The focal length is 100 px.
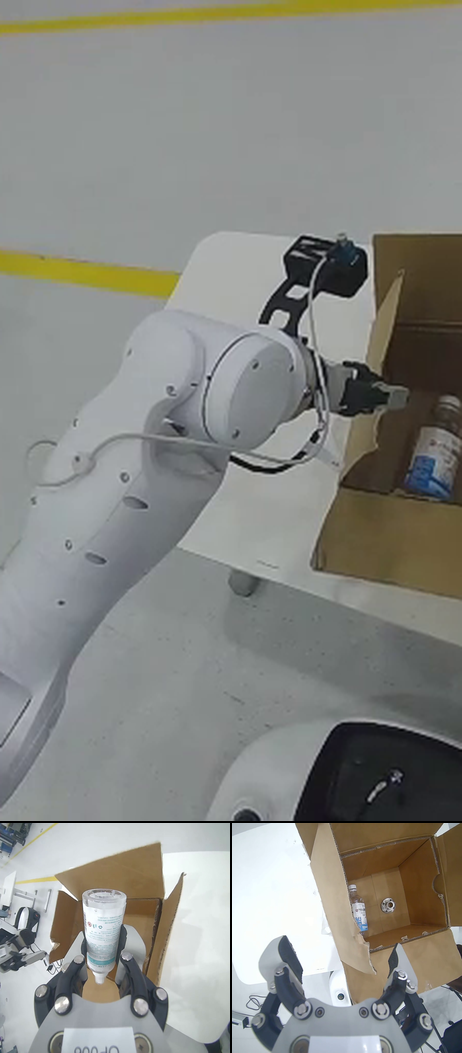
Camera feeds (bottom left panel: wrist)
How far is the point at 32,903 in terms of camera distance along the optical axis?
220.9 cm

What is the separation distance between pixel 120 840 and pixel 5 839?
5.422 metres

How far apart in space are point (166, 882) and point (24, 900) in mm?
3506

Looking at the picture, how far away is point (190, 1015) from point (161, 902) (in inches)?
14.41

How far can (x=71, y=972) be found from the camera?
0.247ft

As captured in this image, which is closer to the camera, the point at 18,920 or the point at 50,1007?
the point at 50,1007

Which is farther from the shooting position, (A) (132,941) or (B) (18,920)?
(B) (18,920)

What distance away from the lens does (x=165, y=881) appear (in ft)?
1.272

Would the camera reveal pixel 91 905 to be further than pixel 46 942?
No

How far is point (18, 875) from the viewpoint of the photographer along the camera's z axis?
9.778 feet

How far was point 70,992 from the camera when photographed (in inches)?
2.46

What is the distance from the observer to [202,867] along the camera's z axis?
1.088 ft

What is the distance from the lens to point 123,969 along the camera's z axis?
0.084m

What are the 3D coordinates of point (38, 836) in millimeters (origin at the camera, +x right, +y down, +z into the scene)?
(-2170, -2920, 2446)

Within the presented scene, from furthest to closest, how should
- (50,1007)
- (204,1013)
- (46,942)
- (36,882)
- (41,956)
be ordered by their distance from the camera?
1. (36,882)
2. (46,942)
3. (204,1013)
4. (41,956)
5. (50,1007)

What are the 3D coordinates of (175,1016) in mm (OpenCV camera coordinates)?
(203, 262, 358)

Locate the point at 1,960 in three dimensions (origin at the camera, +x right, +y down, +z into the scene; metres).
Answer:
(-0.285, 0.059, 0.224)

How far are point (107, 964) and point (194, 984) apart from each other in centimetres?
35.5

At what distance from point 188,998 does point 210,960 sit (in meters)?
0.136

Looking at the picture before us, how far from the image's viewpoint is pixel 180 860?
36.3 cm

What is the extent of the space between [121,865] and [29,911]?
7.728 ft

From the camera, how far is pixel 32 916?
186.9 cm

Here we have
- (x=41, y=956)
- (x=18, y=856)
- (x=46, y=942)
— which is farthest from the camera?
(x=18, y=856)
